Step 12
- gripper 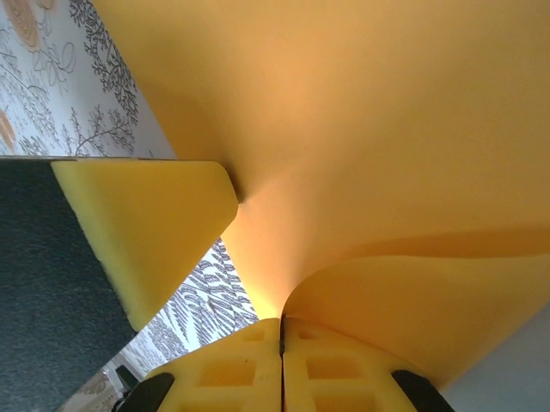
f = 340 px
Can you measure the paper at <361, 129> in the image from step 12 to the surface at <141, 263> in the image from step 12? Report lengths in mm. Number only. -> 49
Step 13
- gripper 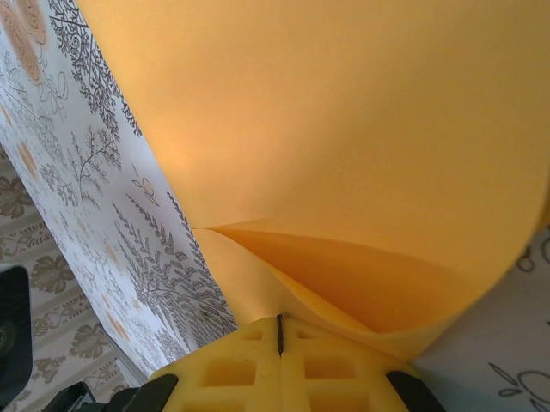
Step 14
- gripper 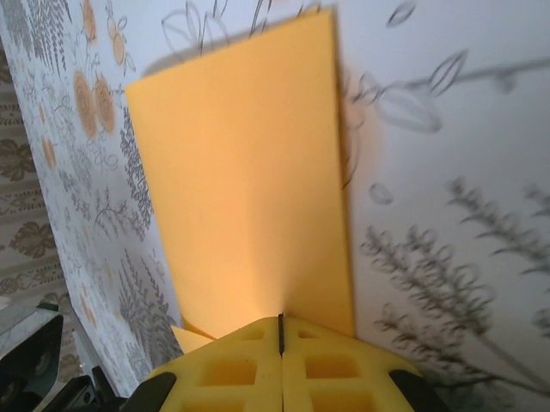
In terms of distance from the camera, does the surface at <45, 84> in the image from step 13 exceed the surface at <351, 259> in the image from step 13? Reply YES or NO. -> YES.
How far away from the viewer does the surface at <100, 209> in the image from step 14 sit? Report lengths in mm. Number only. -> 239
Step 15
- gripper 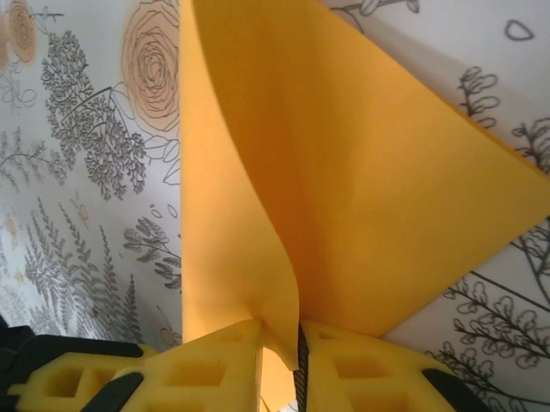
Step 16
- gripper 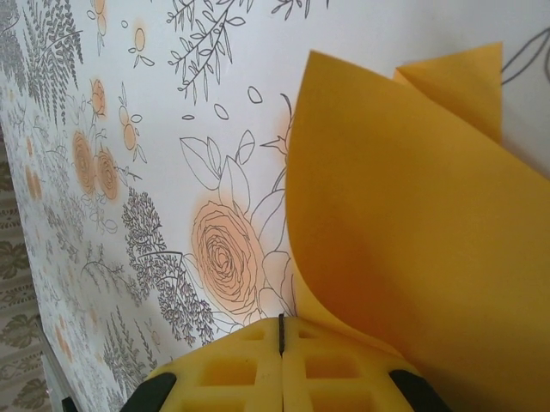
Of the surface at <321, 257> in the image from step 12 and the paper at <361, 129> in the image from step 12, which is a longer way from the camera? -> surface at <321, 257> in the image from step 12
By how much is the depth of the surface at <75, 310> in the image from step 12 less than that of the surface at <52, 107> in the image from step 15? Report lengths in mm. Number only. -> 94
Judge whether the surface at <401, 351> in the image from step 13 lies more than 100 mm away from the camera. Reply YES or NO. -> NO.
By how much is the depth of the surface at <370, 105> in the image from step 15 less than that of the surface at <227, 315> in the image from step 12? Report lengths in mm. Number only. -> 69
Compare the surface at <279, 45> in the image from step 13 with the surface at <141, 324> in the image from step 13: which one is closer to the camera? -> surface at <279, 45> in the image from step 13
